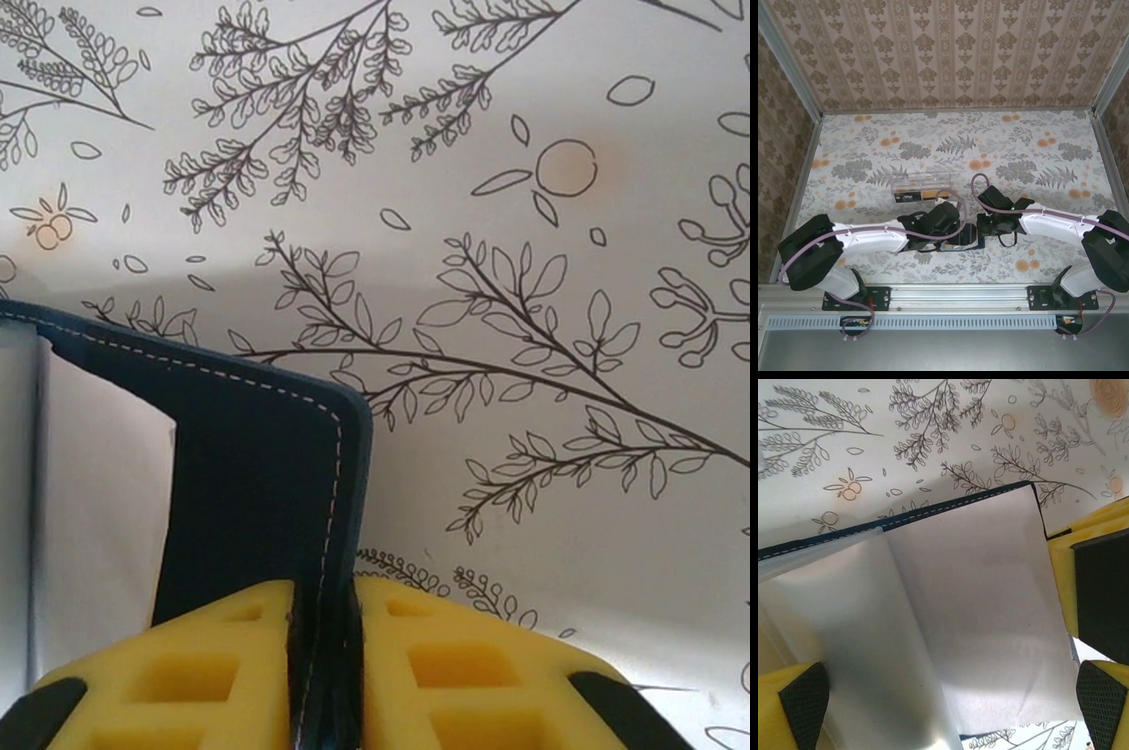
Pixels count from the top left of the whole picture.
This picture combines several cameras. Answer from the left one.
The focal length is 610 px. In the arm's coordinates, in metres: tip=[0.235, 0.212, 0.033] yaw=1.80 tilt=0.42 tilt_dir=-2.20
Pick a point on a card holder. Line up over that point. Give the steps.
Card holder: at (258, 469)
Where the gripper would land: (330, 596)
Offset right in the image ≈ -0.014 m
Offset up in the image ≈ 0.019 m
Image right, in the arm's axes = (cos(yaw), sin(yaw)) = (cos(1.80), sin(1.80)) = (-0.227, 0.974)
Image up, in the arm's axes = (-sin(yaw), cos(yaw)) = (-0.974, -0.227)
Move = offset right × image right + offset up × image up = -0.014 × (-0.227, 0.974) + 0.019 × (-0.974, -0.227) = (-0.015, -0.018) m
New position = tip + move = (0.235, 0.212) + (-0.015, -0.018) = (0.220, 0.194) m
Length of the move = √((-0.015)² + (-0.018)²) = 0.023 m
Lined up before the move (within 0.02 m)? 0.023 ≥ 0.02, so no
